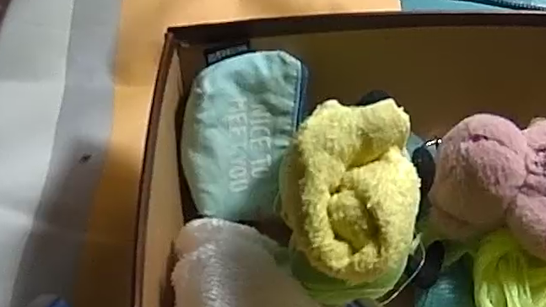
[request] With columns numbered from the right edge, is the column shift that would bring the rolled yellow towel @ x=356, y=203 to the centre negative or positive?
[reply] Positive.
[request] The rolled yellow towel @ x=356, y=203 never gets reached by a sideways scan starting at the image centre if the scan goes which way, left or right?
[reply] Left.
